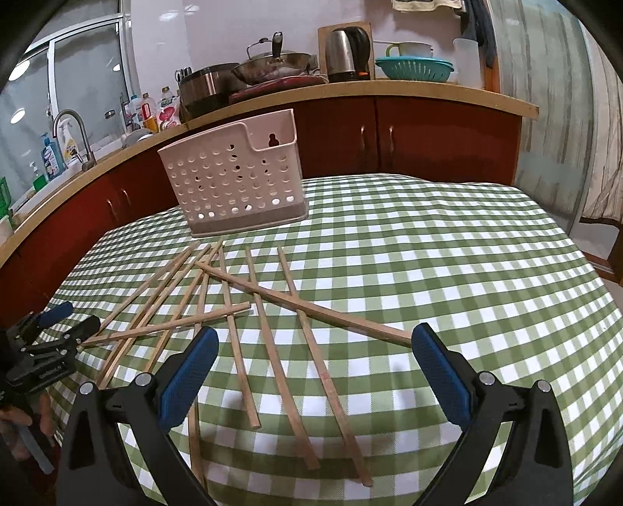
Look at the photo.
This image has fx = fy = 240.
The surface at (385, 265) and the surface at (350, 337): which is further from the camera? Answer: The surface at (385, 265).
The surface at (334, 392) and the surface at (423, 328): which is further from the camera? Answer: The surface at (334, 392).
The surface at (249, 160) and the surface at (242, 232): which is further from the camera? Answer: The surface at (242, 232).
